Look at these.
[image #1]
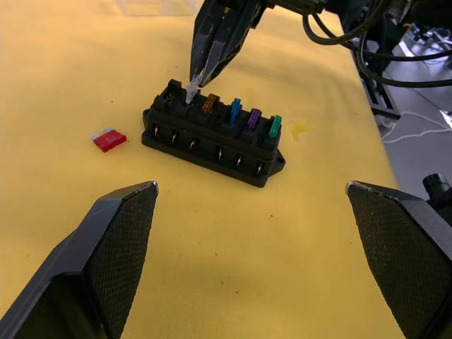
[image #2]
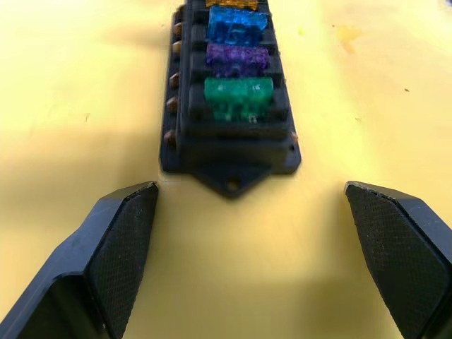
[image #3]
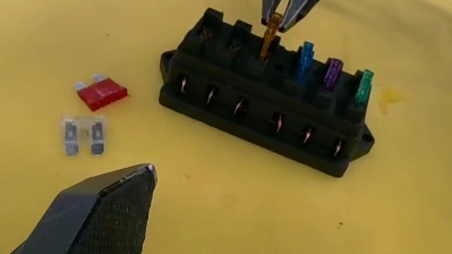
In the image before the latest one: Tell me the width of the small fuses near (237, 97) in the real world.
0.5 in

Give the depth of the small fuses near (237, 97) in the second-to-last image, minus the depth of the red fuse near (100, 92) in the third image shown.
-4.6 in

